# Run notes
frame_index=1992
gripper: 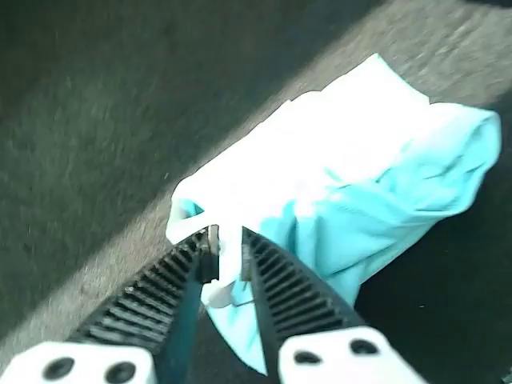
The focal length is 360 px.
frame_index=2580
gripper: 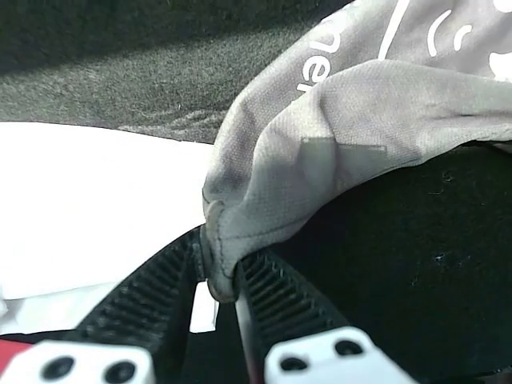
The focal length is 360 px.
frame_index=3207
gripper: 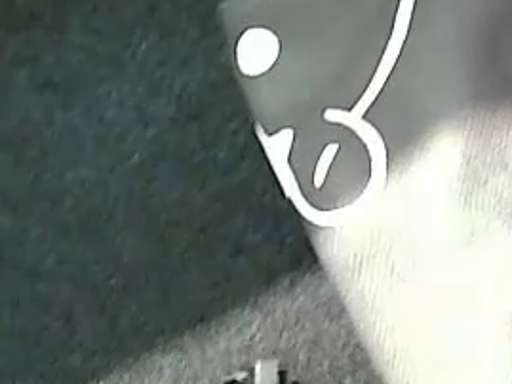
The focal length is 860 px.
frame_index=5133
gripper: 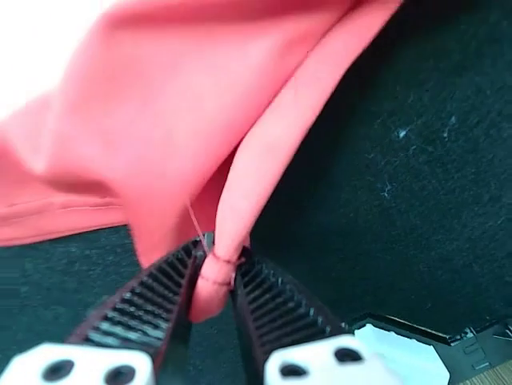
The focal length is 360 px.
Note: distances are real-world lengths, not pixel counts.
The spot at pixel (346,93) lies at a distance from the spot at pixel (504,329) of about 17 cm.
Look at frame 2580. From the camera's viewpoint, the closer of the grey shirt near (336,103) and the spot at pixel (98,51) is the grey shirt near (336,103).
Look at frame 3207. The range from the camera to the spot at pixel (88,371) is 24 cm.
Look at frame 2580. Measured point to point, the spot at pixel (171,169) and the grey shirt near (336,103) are 10 cm apart.
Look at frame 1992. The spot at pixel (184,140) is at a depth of 20 cm.
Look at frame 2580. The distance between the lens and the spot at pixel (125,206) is 21 cm.
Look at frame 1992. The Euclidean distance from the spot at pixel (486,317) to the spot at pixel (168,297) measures 21 cm.
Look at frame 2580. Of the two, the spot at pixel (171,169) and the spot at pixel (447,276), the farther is the spot at pixel (447,276).
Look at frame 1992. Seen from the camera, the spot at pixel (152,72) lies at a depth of 19 cm.
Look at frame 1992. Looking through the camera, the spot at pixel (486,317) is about 21 cm away.
